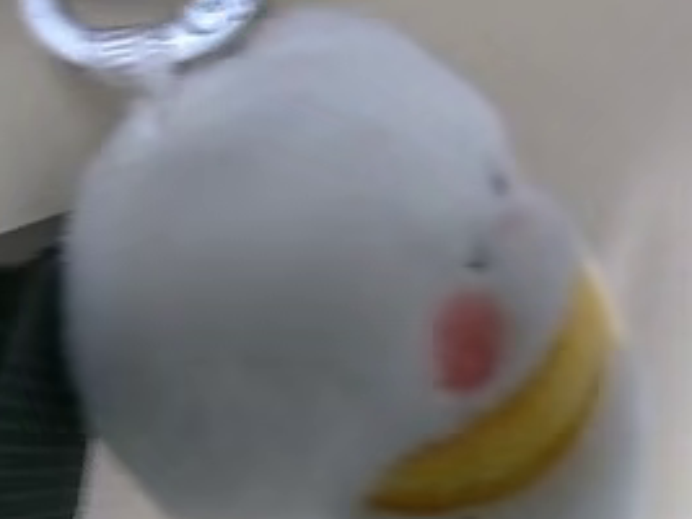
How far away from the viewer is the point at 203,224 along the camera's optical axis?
80mm

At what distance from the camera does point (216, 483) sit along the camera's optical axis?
0.274ft

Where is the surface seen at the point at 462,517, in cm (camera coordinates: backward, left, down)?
(-9.1, -1.0, 2.2)

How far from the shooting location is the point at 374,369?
0.271 ft

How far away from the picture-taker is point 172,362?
8.0cm

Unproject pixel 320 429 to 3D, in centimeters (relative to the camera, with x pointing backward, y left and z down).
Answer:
(-8.3, 0.2, 1.3)

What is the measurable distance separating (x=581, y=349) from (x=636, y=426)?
14 millimetres

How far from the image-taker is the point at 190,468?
83 millimetres

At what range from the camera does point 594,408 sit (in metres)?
0.10

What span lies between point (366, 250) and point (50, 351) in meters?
0.03

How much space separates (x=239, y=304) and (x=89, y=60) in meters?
0.03

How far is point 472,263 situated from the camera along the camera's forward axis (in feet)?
0.28

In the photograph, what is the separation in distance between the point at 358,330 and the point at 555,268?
0.02 metres

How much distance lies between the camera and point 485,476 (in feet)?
0.30

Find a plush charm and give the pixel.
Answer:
(351, 328)
